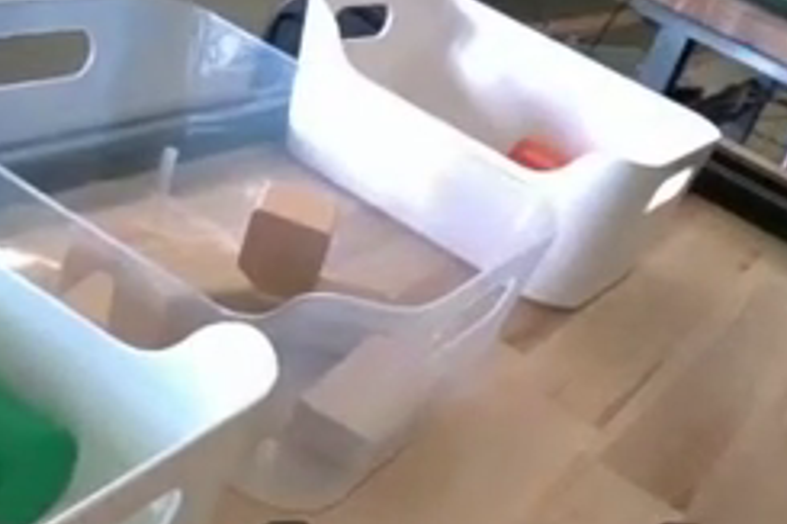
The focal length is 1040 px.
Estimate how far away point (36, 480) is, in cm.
26.2
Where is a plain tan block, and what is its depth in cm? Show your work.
Pixel: (287, 239)
Edge pixels: (273, 290), (302, 185)
Size in the image = √((302 - 273)² + (290 - 185)²) = 109 px
Real size ≈ 4.0 cm
Depth = focal length · real size / size in the image = 1040 · 4.0 / 109 = 38.2 cm
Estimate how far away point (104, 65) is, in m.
0.406
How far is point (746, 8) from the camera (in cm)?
173.4
